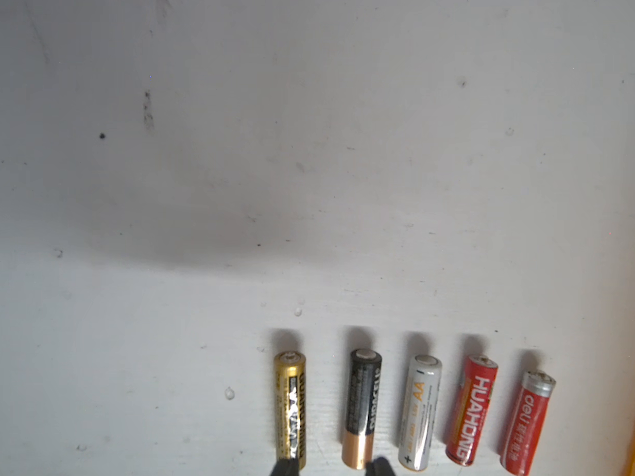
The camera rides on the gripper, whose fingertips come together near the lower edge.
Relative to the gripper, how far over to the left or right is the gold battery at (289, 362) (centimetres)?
left: 1.9 centimetres

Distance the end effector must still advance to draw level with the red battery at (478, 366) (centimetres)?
5.8 centimetres

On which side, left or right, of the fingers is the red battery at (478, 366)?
right

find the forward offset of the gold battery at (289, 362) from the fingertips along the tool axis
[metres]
0.049 metres

